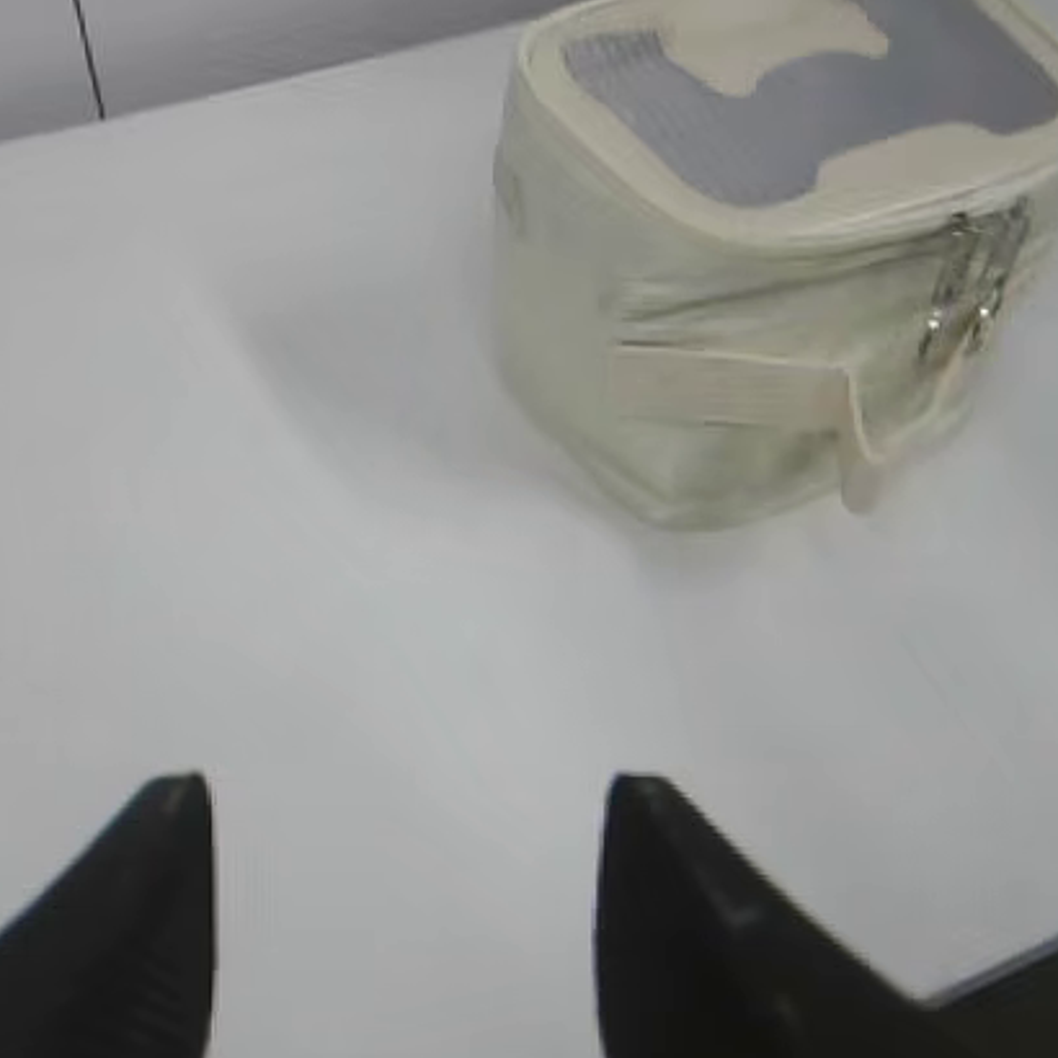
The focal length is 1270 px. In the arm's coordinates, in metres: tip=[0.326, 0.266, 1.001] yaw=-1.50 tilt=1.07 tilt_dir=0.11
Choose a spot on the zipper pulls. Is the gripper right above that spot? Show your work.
Zipper pulls: at (953, 277)
Spot straight below the gripper: below the image
Error right in the image ≈ 0.165 m
Error up in the image ≈ 0.261 m
Image right, in the arm's axes = (cos(yaw), sin(yaw)) = (cos(-1.50), sin(-1.50)) = (0.071, -0.997)
Image up, in the arm's axes = (-sin(yaw), cos(yaw)) = (0.997, 0.071)
Move = error right × image right + error up × image up = 0.165 × (0.071, -0.997) + 0.261 × (0.997, 0.071) = (0.272, -0.146) m
Goal = tip + move = (0.326, 0.266) + (0.272, -0.146) = (0.598, 0.120) m
Distance to move = √(0.272² + (-0.146)²) = 0.309 m
Lined up (within 0.02 m)? 0.309 ≥ 0.02, so no
